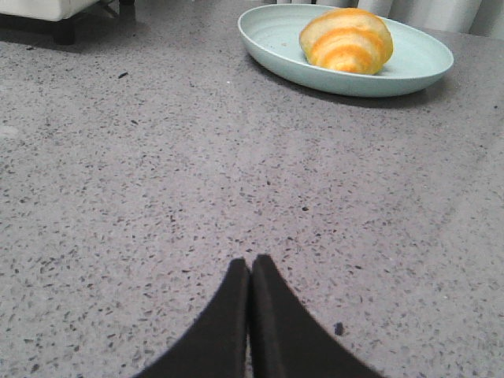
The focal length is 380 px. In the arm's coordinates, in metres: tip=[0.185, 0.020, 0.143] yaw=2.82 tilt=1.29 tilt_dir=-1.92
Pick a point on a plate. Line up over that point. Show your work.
Plate: pixel (270, 27)
Spot straight below the gripper: (250, 354)
Offset right in the picture ≈ 0.026 m
Offset up in the picture ≈ 0.360 m
Picture right, in the arm's axes = (cos(yaw), sin(yaw)) = (cos(2.82), sin(2.82)) = (-0.949, 0.316)
Picture up, in the arm's axes = (-sin(yaw), cos(yaw)) = (-0.316, -0.949)
Move = offset right × picture right + offset up × picture up = 0.026 × (-0.949, 0.316) + 0.360 × (-0.316, -0.949) = (-0.138, -0.333) m
Goal = tip + move = (0.185, 0.020) + (-0.138, -0.333) = (0.047, -0.313) m
Length of the move = √((-0.138)² + (-0.333)²) = 0.360 m
Lined up to begin with (within 0.02 m)? 0.360 ≥ 0.02, so no
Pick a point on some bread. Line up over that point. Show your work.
Bread: pixel (349, 39)
Spot straight below the gripper: (250, 354)
Offset right in the picture ≈ 0.083 m
Offset up in the picture ≈ 0.249 m
Picture right, in the arm's axes = (cos(yaw), sin(yaw)) = (cos(2.82), sin(2.82)) = (-0.949, 0.316)
Picture up, in the arm's axes = (-sin(yaw), cos(yaw)) = (-0.316, -0.949)
Move = offset right × picture right + offset up × picture up = 0.083 × (-0.949, 0.316) + 0.249 × (-0.316, -0.949) = (-0.157, -0.210) m
Goal = tip + move = (0.185, 0.020) + (-0.157, -0.210) = (0.028, -0.190) m
Length of the move = √((-0.157)² + (-0.210)²) = 0.262 m
Lined up to begin with (within 0.02 m)? 0.262 ≥ 0.02, so no
